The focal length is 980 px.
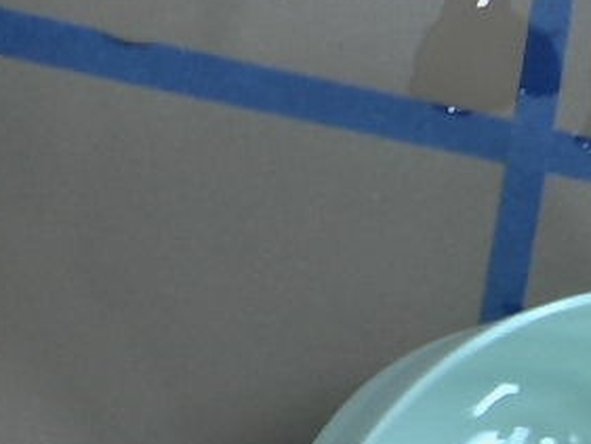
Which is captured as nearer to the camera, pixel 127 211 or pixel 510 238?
pixel 127 211

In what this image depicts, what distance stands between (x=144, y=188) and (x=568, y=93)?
0.328 feet

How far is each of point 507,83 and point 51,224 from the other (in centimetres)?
10.7

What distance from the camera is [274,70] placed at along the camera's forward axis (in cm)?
21.3

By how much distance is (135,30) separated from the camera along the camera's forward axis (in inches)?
8.09

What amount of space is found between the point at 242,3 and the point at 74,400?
9.3 centimetres

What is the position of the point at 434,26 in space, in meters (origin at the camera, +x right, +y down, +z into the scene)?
(0.031, -0.044, 0.221)

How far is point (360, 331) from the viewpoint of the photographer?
0.722 feet

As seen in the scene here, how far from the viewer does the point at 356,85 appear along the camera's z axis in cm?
21.7

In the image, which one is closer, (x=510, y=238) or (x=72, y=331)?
(x=72, y=331)

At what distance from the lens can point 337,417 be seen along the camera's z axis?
0.698ft

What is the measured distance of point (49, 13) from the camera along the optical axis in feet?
0.660

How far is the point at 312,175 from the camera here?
0.708 feet

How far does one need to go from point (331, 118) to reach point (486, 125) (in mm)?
36

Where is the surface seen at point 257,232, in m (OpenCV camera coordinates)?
(-0.008, 0.002, 0.214)

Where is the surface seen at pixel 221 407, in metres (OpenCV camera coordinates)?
(-0.016, 0.040, 0.213)

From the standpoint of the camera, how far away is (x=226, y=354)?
213mm

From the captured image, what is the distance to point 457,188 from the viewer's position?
224 mm
